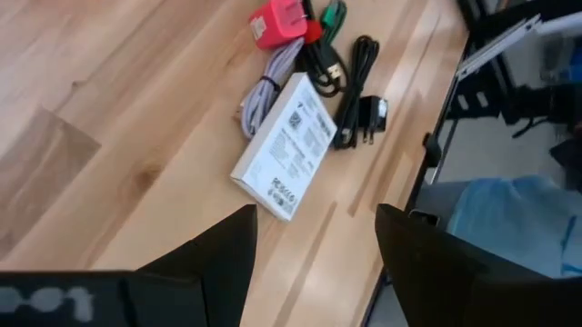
Q: In gripper-forward terms, how far away is the white box at pixel (274, 172) from the tips? Report lengths in meters. A rough figure will do. Just the number.
A: 0.14
Q: Work out how far left or right the white box at pixel (274, 172) is from the claw. Report lengths in meters. A rough figure will do. Just the number. Positive means left.
A: 0.03
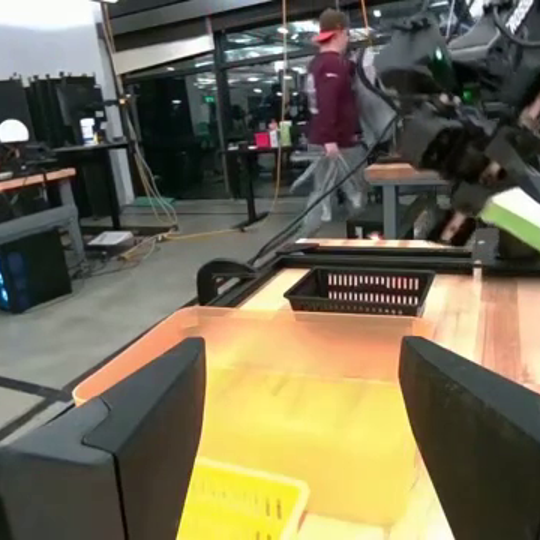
Q: In gripper-forward terms, how far away is the yellow basket at pixel (245, 503) from the tips? Report lengths in meters. A rough figure will do. Just the number.
A: 0.12
Q: Work out how far left or right the yellow basket at pixel (245, 503) is from the claw. Report lengths in meters. A rough figure will do. Just the number. Use signs: + is left.
A: 0.02
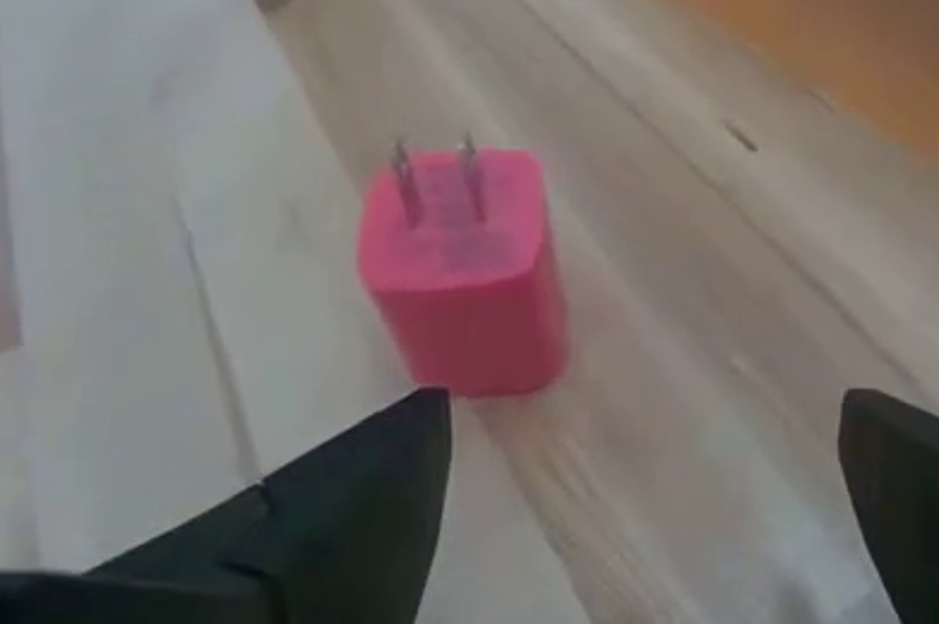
Q: In gripper-forward terms, how far away is the pink plug adapter at pixel (457, 255) from the tips? Report lengths in meters. A rough figure will do. Just the number.
A: 0.04
Q: Work out how far left or right the pink plug adapter at pixel (457, 255) is from the claw. Report lengths in meters. A rough figure will do. Just the number. Count left as positive.
A: 0.03
